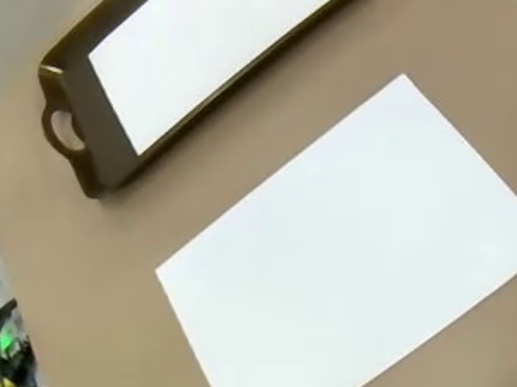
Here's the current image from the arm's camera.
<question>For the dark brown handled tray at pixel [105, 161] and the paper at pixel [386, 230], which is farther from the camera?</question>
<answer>the dark brown handled tray</answer>
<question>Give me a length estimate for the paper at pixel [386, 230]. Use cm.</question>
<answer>I make the paper at pixel [386, 230] about 29.4 cm.</answer>
